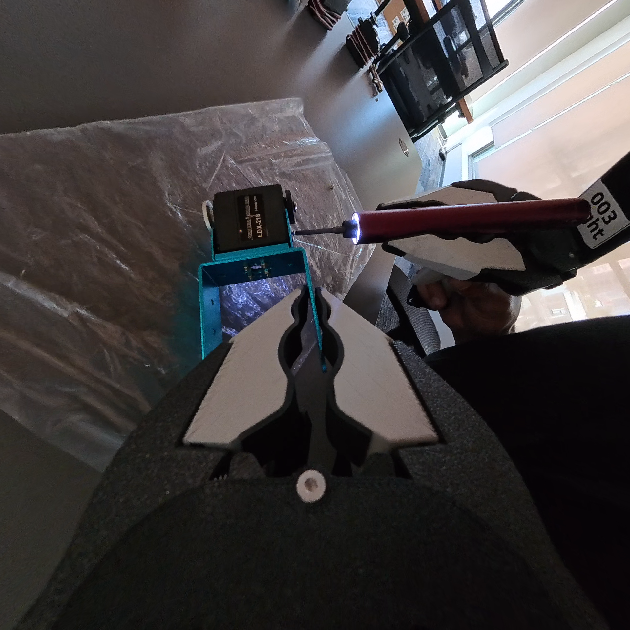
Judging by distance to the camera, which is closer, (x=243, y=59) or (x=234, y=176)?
(x=234, y=176)

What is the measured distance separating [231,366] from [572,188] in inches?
130.20

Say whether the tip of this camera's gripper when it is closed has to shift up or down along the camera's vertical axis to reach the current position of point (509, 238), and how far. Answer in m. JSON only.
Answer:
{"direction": "up", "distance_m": 0.041}

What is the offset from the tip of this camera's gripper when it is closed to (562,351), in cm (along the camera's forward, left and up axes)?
(7.1, -21.0, -4.5)

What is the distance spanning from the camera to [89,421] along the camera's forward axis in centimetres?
10.6

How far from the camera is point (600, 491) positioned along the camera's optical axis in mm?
169

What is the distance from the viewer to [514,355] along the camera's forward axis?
24.7 centimetres

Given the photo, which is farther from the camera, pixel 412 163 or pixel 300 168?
pixel 412 163

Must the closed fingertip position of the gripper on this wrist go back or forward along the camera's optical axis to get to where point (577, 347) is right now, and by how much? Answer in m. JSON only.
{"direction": "forward", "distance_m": 0.066}

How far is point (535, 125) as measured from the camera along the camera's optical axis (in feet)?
10.762

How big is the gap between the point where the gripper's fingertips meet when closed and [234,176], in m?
0.110

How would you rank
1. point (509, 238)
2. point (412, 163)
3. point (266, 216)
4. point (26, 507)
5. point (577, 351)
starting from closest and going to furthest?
point (26, 507) < point (266, 216) < point (509, 238) < point (577, 351) < point (412, 163)

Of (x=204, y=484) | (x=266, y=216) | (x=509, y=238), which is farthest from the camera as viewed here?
(x=509, y=238)

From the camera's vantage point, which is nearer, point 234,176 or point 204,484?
point 204,484

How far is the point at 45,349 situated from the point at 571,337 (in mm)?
350

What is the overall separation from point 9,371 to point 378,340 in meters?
0.132

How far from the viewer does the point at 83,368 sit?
0.356 ft

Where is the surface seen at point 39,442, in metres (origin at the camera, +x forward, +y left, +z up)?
(0.095, 0.099, -0.046)

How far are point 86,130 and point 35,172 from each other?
0.036 m

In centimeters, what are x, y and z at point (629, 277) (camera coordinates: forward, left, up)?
(160.7, -191.5, 22.8)

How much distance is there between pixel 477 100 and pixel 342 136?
6.177m

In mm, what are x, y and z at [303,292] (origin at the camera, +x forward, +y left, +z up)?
(125, 6, 11)

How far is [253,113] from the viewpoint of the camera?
22.2 cm

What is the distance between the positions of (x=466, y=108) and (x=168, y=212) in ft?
7.498

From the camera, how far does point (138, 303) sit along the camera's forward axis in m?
0.128

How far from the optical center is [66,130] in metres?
0.125

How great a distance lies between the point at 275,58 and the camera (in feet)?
0.873
